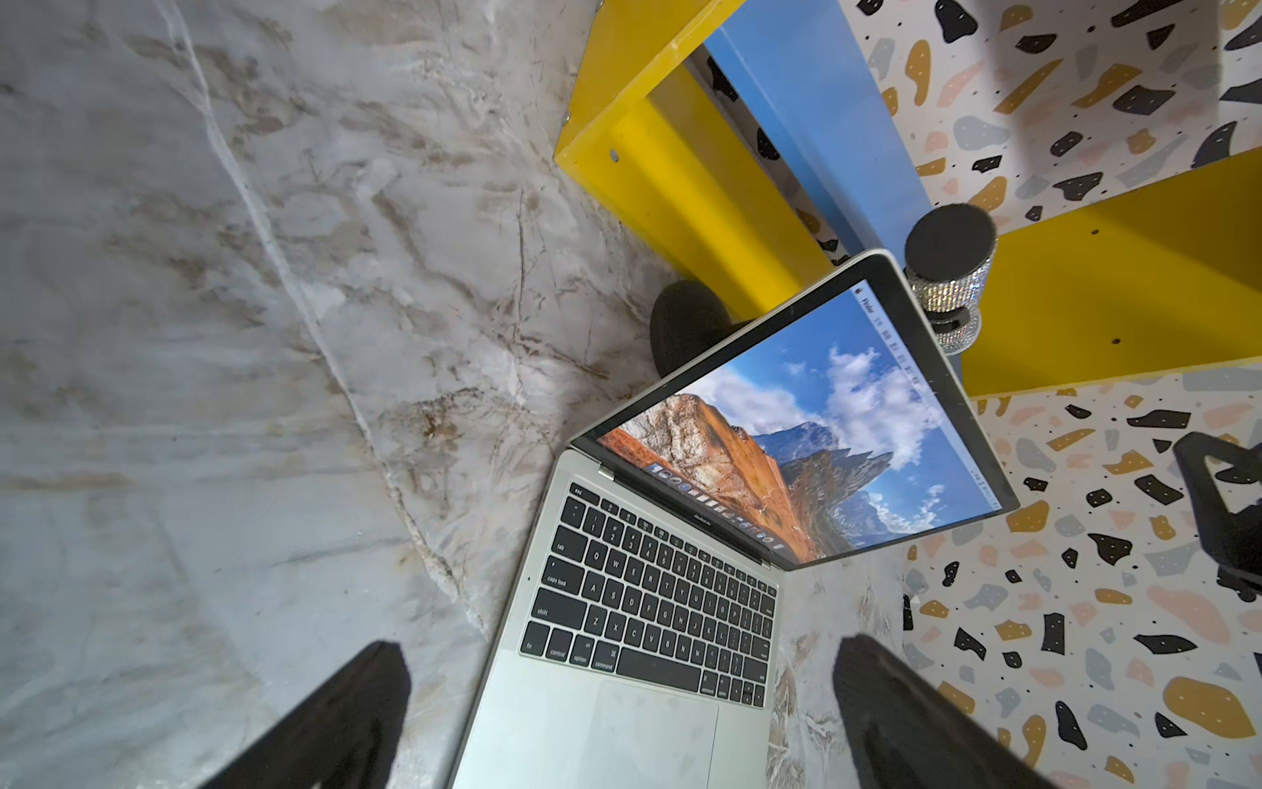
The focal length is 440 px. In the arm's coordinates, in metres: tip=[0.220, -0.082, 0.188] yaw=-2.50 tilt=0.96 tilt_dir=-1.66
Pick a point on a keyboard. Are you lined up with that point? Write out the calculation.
Keyboard: at (641, 609)
Where the gripper would land if lowered straight down: (380, 569)
Error right in the image ≈ 0.178 m
Error up in the image ≈ -0.044 m
Image right, in the arm's axes = (cos(yaw), sin(yaw)) = (cos(-2.50), sin(-2.50)) = (-0.801, -0.598)
Image up, in the arm's axes = (-sin(yaw), cos(yaw)) = (0.598, -0.801)
Move = error right * image right + error up * image up = 0.178 * (-0.801, -0.598) + (-0.044) * (0.598, -0.801) = (-0.169, -0.071) m
Target = tip + move = (0.220, -0.082) + (-0.169, -0.071) = (0.051, -0.153) m
Length of the move = sqrt((-0.169)^2 + (-0.071)^2) = 0.183 m
Lined up (within 0.02 m)? 0.183 >= 0.02, so no
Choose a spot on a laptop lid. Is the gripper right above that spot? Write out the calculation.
Laptop lid: at (808, 442)
Where the gripper would land if lowered straight down: (380, 569)
Error right in the image ≈ 0.213 m
Error up in the image ≈ 0.065 m
Image right, in the arm's axes = (cos(yaw), sin(yaw)) = (cos(-2.50), sin(-2.50)) = (-0.801, -0.598)
Image up, in the arm's axes = (-sin(yaw), cos(yaw)) = (0.598, -0.801)
Move = error right * image right + error up * image up = 0.213 * (-0.801, -0.598) + 0.065 * (0.598, -0.801) = (-0.132, -0.179) m
Target = tip + move = (0.220, -0.082) + (-0.132, -0.179) = (0.088, -0.261) m
Length of the move = sqrt((-0.132)^2 + (-0.179)^2) = 0.222 m
Lined up (within 0.02 m)? 0.222 >= 0.02, so no
